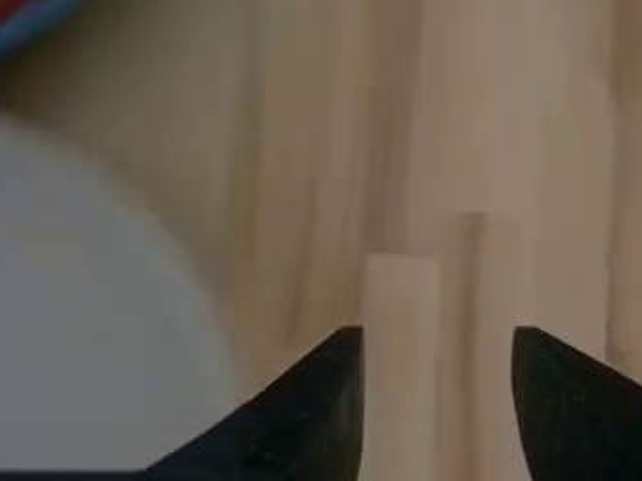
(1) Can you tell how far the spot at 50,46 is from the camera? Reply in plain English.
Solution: Maybe 34.1 cm.
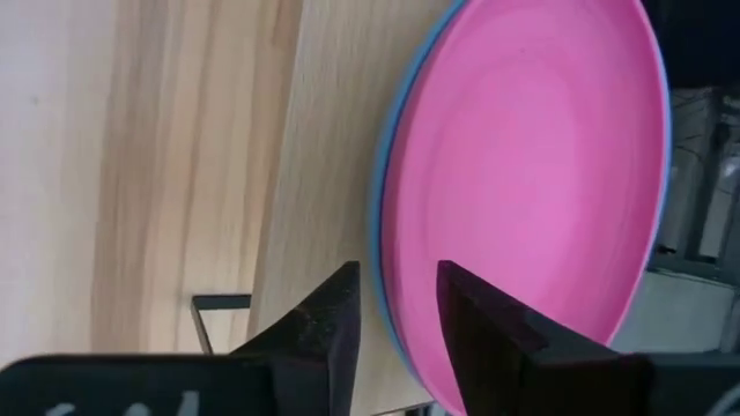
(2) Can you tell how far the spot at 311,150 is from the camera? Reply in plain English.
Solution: Maybe 14.2 cm.
